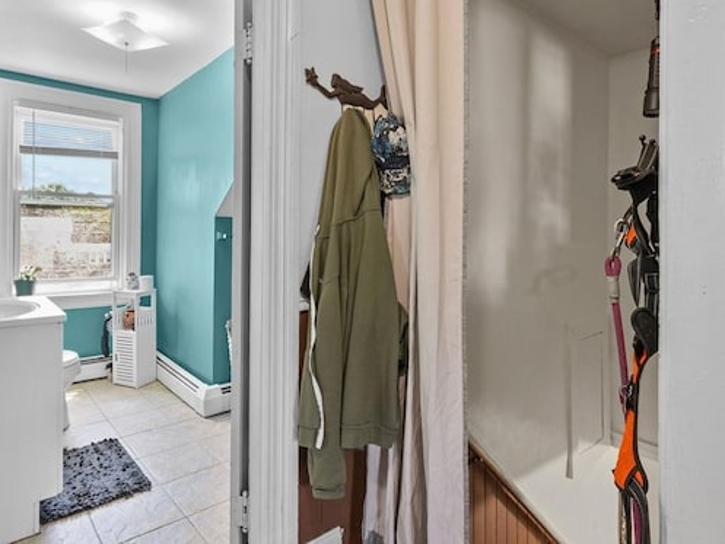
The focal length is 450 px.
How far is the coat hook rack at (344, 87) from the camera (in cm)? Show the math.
Edge pixels: (305, 80), (387, 101)
True span ≈ 25.9 cm
Apparent span = √((387 − 305)² + (101 − 80)²) = 85 px
Distance from the camera = focal length × true span / apparent span = 450 × 25.9 / 85 = 137.1 cm
